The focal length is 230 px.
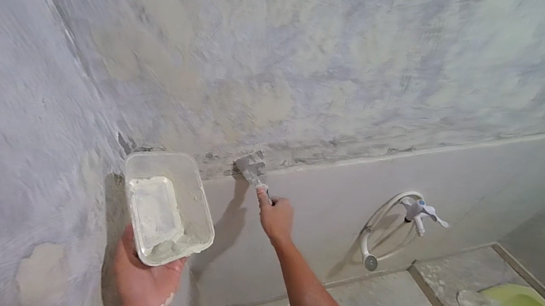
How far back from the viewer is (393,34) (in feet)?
1.49

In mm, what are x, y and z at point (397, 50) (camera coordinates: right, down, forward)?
(255, -210, 475)

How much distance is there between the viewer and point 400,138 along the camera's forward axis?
0.67 m

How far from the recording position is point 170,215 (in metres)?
0.43

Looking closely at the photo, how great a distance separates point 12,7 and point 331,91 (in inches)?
19.27

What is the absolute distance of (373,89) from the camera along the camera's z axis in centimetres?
53.2

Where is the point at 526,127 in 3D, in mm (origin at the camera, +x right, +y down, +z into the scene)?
(809, -81, 743)

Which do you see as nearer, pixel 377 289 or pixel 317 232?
pixel 317 232

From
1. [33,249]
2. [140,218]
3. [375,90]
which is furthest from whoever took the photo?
[375,90]

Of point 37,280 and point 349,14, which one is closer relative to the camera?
point 37,280

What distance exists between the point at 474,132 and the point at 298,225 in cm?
78.2

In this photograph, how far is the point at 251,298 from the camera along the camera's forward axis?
129.5cm

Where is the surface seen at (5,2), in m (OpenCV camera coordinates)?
(-0.287, -0.161, 0.251)

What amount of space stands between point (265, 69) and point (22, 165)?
1.195 ft

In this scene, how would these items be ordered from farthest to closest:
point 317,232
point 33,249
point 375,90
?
point 317,232, point 375,90, point 33,249

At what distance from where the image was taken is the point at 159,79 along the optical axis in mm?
411

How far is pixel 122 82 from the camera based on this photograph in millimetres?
399

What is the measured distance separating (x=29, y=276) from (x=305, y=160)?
0.54m

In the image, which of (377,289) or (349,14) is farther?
(377,289)

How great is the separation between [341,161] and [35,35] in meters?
0.64

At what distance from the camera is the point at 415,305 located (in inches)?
55.07

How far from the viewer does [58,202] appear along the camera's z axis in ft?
0.98

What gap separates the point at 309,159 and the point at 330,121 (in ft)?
0.42
